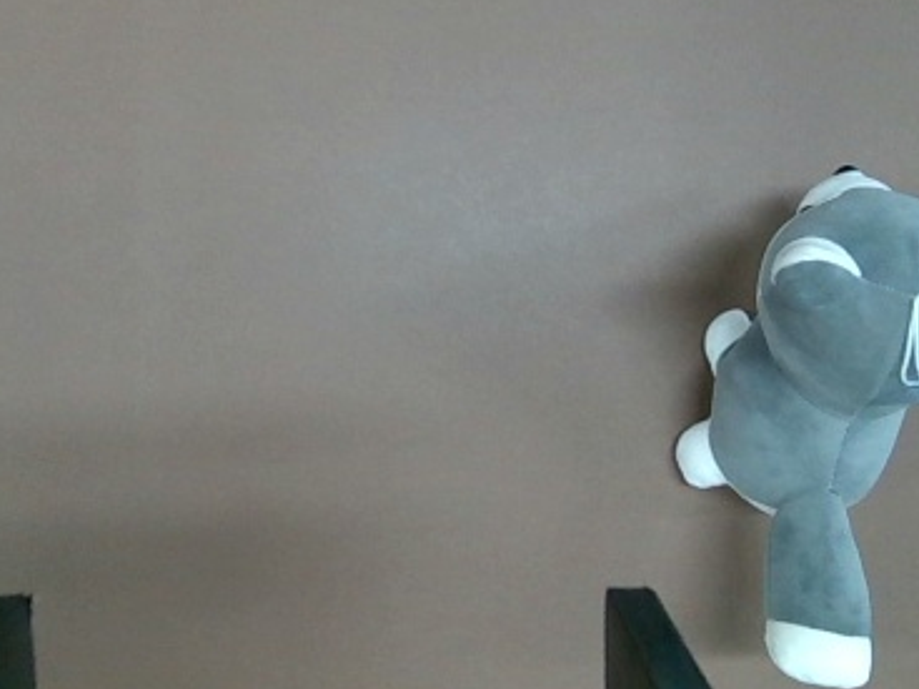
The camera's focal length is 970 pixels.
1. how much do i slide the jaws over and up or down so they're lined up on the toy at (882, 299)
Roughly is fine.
right: 25 centimeters / up: 0 centimeters
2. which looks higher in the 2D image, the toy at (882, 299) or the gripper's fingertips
the toy at (882, 299)
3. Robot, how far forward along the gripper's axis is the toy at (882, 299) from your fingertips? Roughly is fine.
30 centimeters
